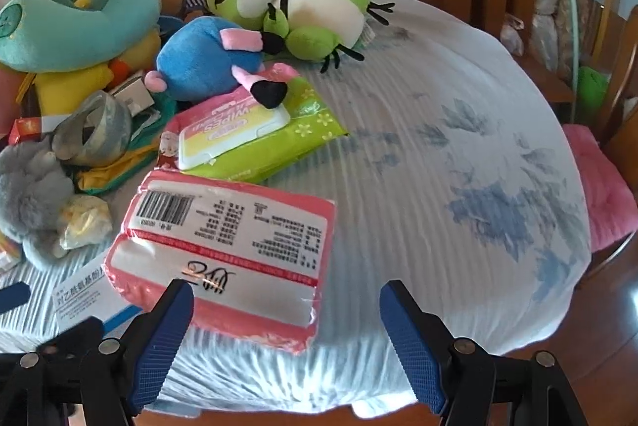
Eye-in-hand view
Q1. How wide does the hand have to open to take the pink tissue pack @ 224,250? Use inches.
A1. 3.0

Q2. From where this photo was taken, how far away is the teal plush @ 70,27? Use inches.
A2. 9.4

